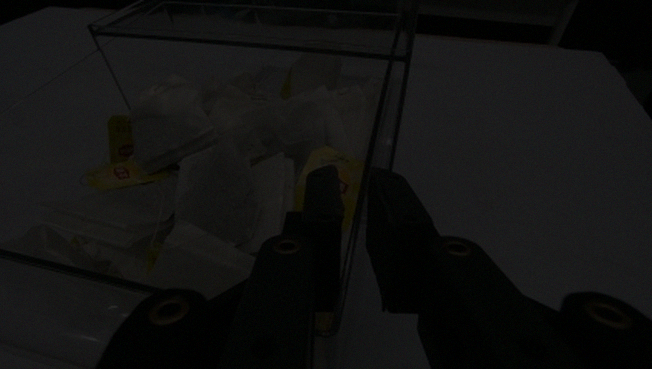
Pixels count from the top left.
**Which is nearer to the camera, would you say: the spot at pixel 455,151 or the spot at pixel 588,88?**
The spot at pixel 455,151.

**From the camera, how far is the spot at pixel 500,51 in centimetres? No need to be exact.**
39cm.

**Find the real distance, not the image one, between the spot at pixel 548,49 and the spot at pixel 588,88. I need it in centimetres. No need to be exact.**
9cm.

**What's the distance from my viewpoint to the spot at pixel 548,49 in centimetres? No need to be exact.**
40cm.

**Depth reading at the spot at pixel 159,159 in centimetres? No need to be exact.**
16cm.

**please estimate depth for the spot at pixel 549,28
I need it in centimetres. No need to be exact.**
170cm.

